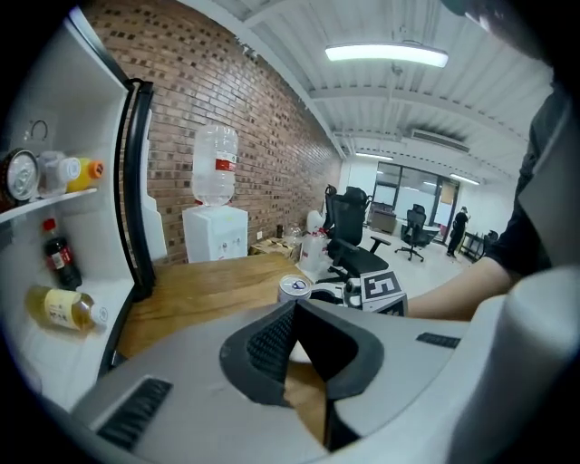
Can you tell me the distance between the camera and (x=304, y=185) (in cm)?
252.6

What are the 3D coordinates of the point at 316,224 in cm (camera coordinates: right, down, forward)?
(48.0, -9.6, 267.1)

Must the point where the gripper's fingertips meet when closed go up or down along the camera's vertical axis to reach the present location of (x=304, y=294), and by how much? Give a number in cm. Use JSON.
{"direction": "down", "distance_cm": 4.1}

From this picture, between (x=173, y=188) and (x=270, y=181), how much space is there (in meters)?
1.11

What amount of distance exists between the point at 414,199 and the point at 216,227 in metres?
5.37

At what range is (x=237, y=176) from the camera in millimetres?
1218

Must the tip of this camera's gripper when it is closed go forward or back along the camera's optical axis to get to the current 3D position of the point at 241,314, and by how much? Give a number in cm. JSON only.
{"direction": "back", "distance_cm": 3.1}

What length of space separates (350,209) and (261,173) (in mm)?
1128

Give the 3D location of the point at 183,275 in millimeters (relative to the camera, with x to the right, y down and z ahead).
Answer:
(-334, 141, 343)

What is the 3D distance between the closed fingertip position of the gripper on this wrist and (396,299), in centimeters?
13.1

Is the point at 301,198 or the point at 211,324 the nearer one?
the point at 211,324

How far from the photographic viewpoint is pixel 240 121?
40.77 inches

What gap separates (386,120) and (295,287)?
12.383 feet

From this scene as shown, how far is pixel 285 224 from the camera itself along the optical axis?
7.388 feet

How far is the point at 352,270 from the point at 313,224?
1623mm

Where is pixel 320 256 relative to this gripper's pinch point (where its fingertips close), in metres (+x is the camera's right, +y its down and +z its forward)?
(0.377, 0.332, 1.734)

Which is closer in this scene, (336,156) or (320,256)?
(320,256)

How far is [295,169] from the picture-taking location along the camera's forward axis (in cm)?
210.7

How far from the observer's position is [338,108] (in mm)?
2198

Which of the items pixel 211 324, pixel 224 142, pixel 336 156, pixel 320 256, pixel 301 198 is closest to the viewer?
pixel 211 324

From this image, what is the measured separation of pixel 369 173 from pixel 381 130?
1.58 metres

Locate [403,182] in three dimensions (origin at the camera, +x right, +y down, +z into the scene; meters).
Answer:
(3.668, -1.538, 3.650)

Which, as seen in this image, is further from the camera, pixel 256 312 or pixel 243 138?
pixel 243 138

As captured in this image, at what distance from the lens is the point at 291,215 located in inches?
92.56

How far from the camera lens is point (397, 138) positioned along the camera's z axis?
251.1 cm

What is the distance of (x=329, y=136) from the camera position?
9.567ft

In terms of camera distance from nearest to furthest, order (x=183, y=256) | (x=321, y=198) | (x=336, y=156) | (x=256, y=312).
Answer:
(x=256, y=312)
(x=183, y=256)
(x=321, y=198)
(x=336, y=156)
